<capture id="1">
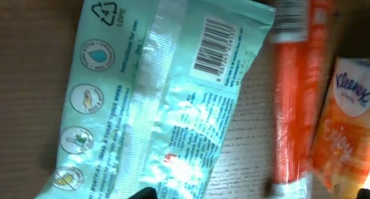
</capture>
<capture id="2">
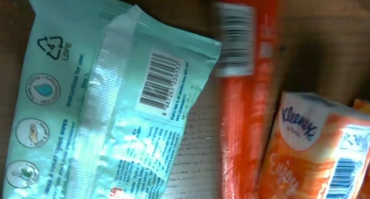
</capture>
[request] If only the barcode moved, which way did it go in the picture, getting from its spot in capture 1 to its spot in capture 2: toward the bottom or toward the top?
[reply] Toward the bottom.
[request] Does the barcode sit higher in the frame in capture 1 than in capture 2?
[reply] Yes.
